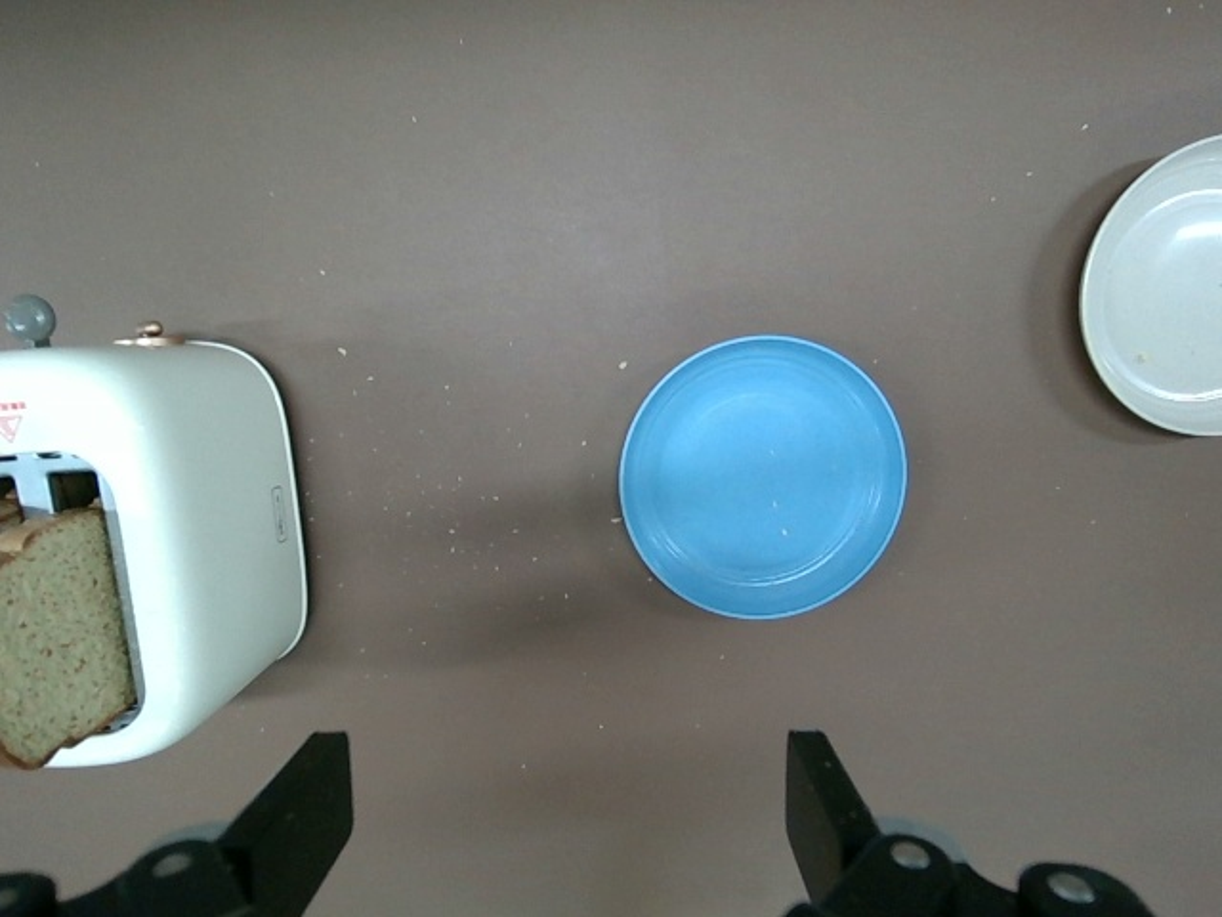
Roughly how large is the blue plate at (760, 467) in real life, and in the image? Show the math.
Actual size ≈ 19.8 cm
Edges: (621, 477), (905, 477)
Size in pixels = 905 − 621 = 284 px
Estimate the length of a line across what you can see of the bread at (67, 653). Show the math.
Actual size ≈ 11.2 cm
Edges: (67, 511), (67, 746)
Size in pixels = 746 − 511 = 235 px
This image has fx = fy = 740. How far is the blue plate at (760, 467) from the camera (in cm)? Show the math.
Distance = focal length × actual size ÷ size in pixels = 740 × 19.8 ÷ 284 = 51.6 cm
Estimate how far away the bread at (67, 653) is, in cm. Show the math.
Distance = focal length × actual size ÷ size in pixels = 740 × 11.2 ÷ 235 = 35.3 cm
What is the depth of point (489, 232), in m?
0.51
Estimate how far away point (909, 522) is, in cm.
53.9
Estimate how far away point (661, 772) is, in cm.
57.1
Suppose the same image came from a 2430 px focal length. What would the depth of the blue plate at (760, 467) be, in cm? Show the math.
Distance = focal length × actual size ÷ size in pixels = 2430 × 19.8 ÷ 284 = 169.4 cm
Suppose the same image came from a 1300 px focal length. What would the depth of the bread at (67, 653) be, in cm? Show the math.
Distance = focal length × actual size ÷ size in pixels = 1300 × 11.2 ÷ 235 = 62.0 cm
